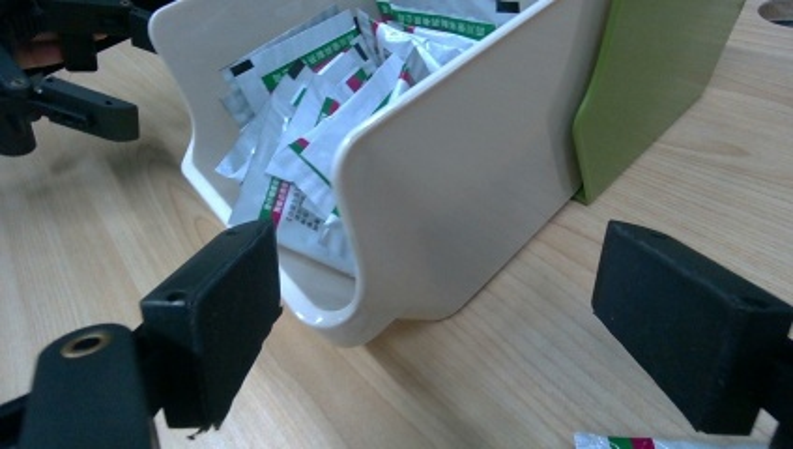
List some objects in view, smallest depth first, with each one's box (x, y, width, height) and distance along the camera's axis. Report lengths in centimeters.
- white plastic bin: [151, 0, 457, 346], 11.6 cm
- white green sachet: [267, 56, 137, 161], 15.1 cm
- white green sachet: [215, 62, 99, 119], 15.9 cm
- white green sachet: [223, 11, 136, 99], 18.4 cm
- white green sachet: [221, 6, 119, 121], 18.5 cm

